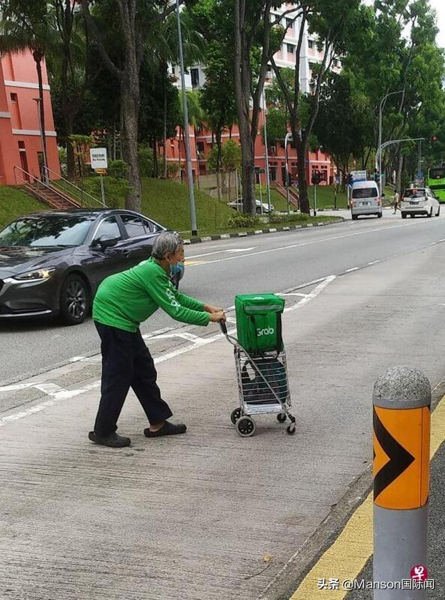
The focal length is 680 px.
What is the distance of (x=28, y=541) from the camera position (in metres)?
3.44

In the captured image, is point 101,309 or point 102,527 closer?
point 102,527

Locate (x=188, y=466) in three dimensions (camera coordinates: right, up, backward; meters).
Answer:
(-0.22, -1.06, -4.36)

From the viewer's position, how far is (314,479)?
4.10 meters

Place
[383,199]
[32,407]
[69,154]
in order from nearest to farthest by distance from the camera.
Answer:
[32,407], [69,154], [383,199]

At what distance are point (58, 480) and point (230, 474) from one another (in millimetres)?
1060

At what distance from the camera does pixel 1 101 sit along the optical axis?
3133 cm

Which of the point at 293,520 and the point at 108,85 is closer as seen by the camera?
the point at 293,520

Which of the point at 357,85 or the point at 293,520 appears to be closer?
the point at 293,520

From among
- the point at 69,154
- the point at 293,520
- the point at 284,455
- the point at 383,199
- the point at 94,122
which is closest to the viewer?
the point at 293,520

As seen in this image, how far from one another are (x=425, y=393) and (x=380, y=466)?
0.29 metres

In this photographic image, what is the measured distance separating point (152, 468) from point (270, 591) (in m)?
1.61

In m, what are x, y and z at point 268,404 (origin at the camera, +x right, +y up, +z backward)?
(0.33, -0.75, -4.89)

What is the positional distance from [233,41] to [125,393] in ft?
95.9

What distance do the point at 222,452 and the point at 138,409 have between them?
4.07ft

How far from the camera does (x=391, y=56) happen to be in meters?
40.9

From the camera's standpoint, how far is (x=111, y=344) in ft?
15.3

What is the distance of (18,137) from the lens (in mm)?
36594

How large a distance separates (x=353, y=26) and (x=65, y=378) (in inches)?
1245

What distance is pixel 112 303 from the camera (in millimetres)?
4660

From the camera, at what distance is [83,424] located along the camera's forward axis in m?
5.21

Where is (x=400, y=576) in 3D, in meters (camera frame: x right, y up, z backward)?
(0.58, -0.89, -2.21)

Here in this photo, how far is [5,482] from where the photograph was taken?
4199 millimetres
